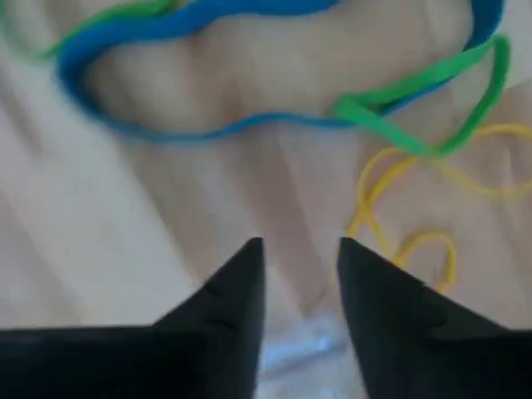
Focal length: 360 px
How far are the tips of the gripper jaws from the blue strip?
10.6 cm

